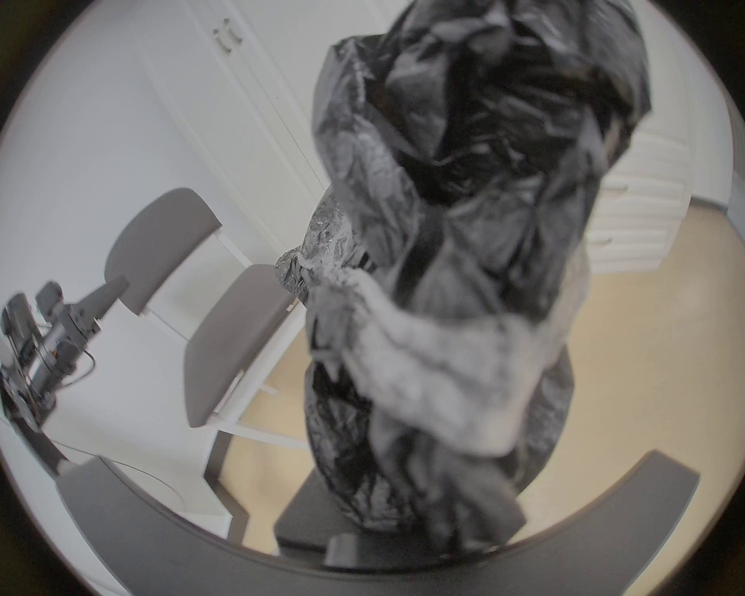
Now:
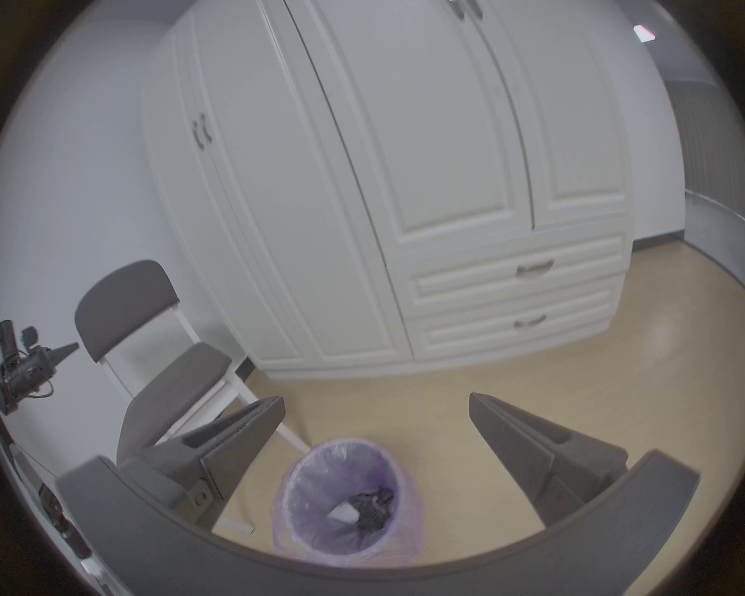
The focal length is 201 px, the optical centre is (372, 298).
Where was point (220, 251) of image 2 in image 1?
[262, 163]
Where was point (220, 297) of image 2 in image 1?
[264, 217]
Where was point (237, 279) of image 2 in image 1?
[285, 191]
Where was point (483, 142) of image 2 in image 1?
out of view
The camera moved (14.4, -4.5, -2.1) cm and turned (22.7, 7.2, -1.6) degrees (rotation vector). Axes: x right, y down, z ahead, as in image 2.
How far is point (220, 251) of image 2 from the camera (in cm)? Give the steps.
Match in image 1: (262, 163)
Lens distortion: too large to triangulate
Depth by eye ≈ 60.8 cm
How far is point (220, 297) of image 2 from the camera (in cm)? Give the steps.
Match in image 1: (264, 217)
Lens distortion: too large to triangulate
Depth by eye ≈ 72.9 cm
